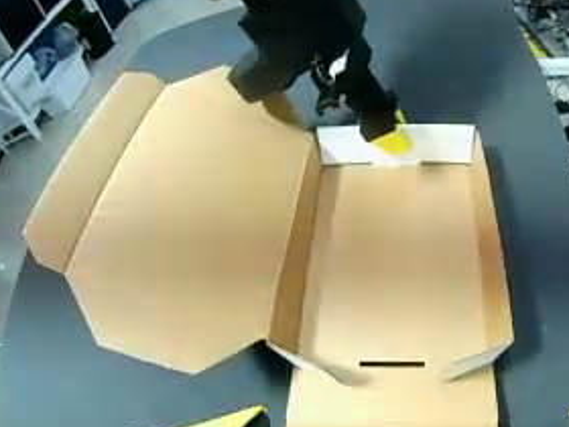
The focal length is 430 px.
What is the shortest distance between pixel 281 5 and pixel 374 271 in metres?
0.208

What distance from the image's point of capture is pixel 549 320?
253 mm

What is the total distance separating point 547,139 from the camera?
13.52 inches

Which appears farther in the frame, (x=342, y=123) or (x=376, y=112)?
(x=342, y=123)

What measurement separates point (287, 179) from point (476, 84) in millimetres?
238

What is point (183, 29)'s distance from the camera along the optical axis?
0.768 meters

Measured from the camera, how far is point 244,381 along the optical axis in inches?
12.42

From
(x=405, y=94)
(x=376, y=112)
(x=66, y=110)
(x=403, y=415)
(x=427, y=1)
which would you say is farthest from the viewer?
(x=66, y=110)

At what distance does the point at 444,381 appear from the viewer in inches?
10.08

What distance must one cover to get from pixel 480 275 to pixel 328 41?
0.663ft

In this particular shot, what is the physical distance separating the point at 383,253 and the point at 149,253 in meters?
0.179

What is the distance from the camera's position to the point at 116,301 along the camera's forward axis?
273 millimetres

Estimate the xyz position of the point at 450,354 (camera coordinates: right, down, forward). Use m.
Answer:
(0.111, 0.097, 0.266)

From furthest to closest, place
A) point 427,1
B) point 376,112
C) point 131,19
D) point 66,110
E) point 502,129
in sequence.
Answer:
point 131,19 → point 66,110 → point 427,1 → point 502,129 → point 376,112

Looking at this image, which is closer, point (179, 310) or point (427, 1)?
point (179, 310)

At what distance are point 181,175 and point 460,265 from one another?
22.7 centimetres

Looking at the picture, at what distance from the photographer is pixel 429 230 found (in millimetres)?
329

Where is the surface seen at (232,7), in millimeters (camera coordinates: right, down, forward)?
(-437, -1385, 2694)

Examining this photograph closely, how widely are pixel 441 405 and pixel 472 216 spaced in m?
0.156

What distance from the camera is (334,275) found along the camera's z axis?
0.336 meters

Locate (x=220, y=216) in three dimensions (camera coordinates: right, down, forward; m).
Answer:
(-0.048, 0.002, 0.317)

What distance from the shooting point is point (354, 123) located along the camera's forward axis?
438 millimetres

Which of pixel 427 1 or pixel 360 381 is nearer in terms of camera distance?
pixel 360 381
